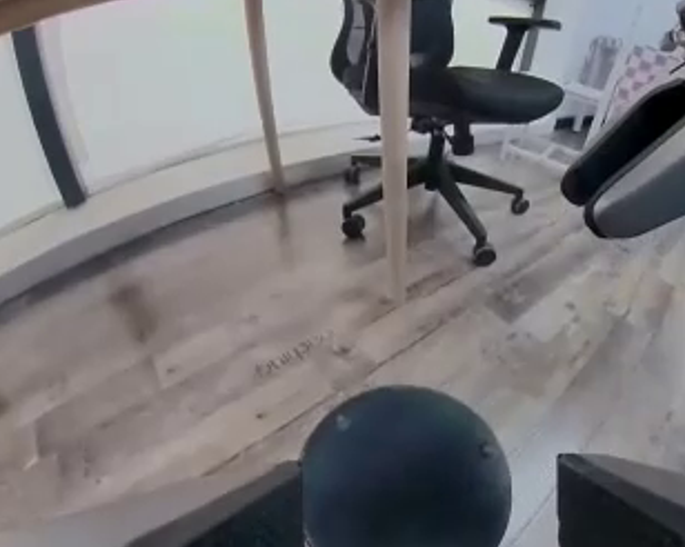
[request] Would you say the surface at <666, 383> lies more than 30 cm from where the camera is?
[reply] yes
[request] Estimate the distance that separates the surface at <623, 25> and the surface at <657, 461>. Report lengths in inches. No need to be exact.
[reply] 124 in
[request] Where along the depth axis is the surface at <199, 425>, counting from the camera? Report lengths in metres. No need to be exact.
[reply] 0.58 m
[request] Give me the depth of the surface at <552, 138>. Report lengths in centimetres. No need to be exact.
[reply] 189 cm
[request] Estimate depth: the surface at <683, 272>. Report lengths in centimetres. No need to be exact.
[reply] 82 cm
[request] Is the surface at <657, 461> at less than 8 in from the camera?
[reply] no
